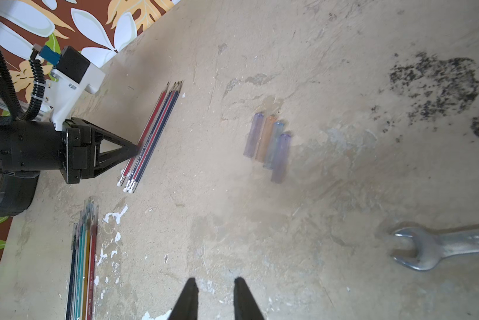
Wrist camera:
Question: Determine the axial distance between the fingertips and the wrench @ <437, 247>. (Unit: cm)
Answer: 3 centimetres

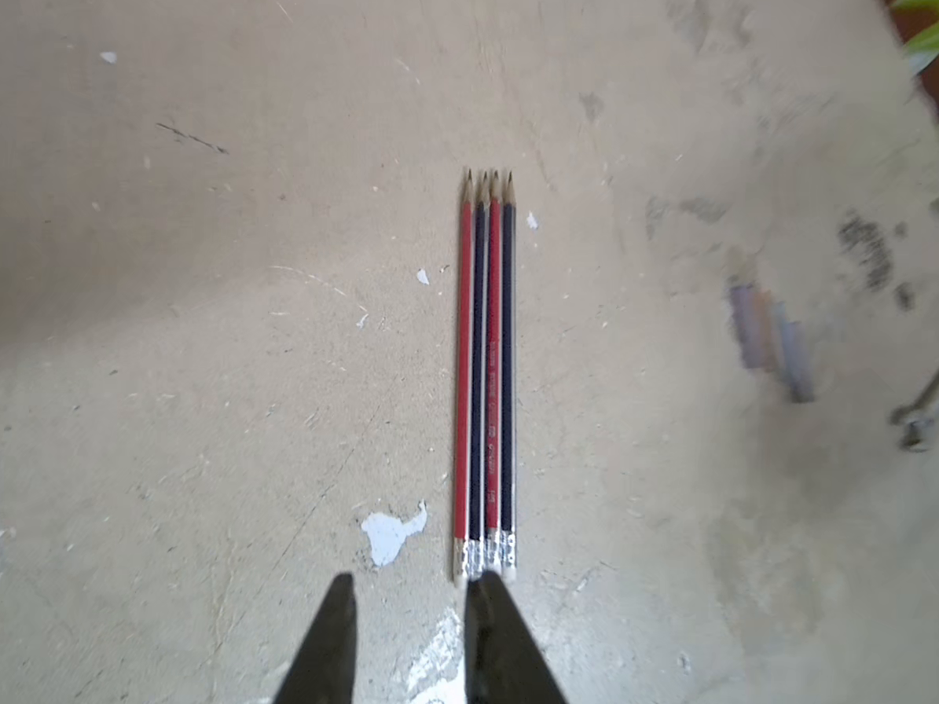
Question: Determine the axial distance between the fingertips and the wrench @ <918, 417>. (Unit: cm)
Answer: 23 centimetres

